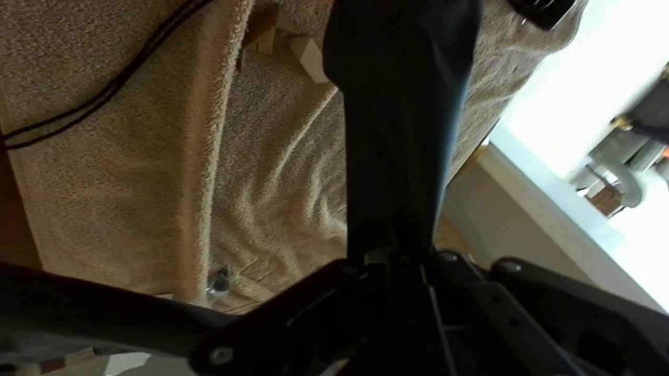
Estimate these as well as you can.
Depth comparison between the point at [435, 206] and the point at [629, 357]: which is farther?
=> point at [435, 206]
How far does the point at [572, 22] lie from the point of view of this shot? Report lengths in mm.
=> 596
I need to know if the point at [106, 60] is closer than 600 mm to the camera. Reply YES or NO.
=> YES
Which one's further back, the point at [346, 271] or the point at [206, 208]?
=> point at [206, 208]
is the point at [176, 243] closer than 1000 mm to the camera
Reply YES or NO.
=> YES
